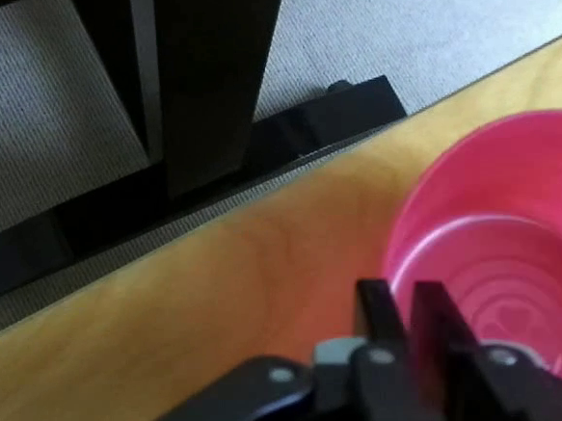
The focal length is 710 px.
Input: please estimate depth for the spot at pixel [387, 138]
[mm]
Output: About 247mm
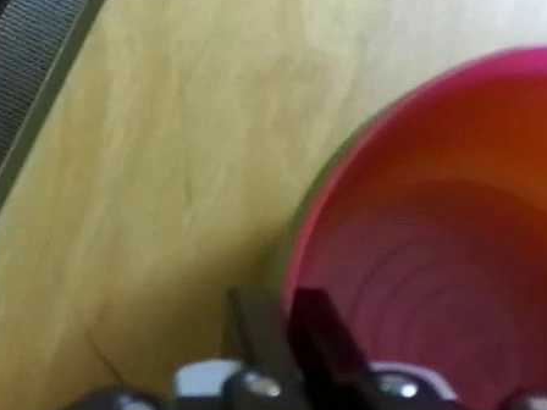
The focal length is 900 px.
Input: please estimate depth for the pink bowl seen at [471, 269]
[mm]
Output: About 222mm
